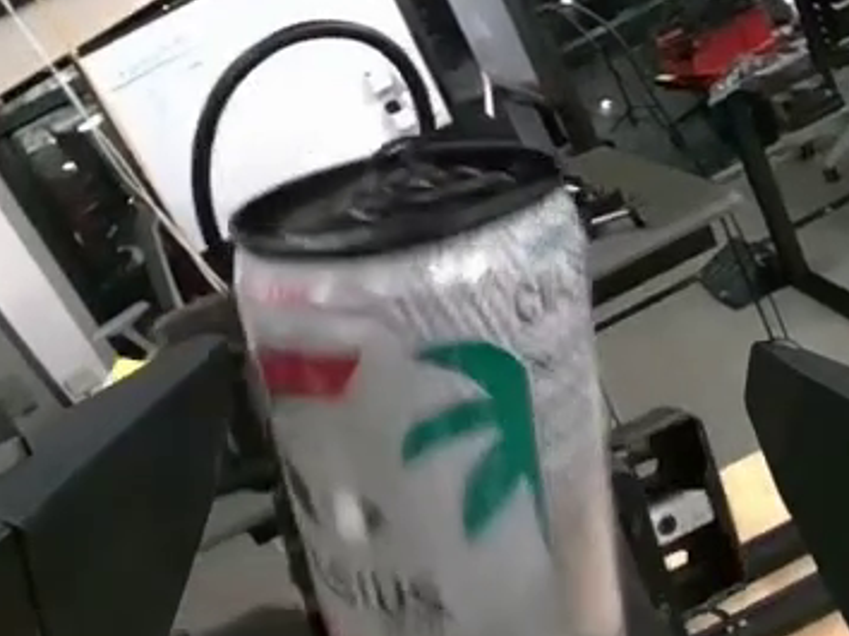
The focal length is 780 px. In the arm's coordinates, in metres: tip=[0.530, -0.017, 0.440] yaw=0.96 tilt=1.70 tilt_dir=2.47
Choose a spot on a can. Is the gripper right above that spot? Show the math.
Can: pixel (420, 402)
Where the gripper would land: (509, 366)
Gap right in the picture: about -0.015 m
Gap up in the picture: about 0.003 m
Picture right, in the arm's axes = (cos(yaw), sin(yaw)) = (cos(0.96), sin(0.96)) = (0.574, 0.819)
Picture up, in the arm's axes = (-sin(yaw), cos(yaw)) = (-0.819, 0.574)
Move = gap right * picture right + gap up * picture up = -0.015 * (0.574, 0.819) + 0.003 * (-0.819, 0.574) = (-0.011, -0.011) m
Goal = tip + move = (0.530, -0.017) + (-0.011, -0.011) = (0.519, -0.028) m
Length of the move = sqrt((-0.011)^2 + (-0.011)^2) = 0.016 m
Lined up (within 0.02 m)? 0.016 < 0.02, so yes
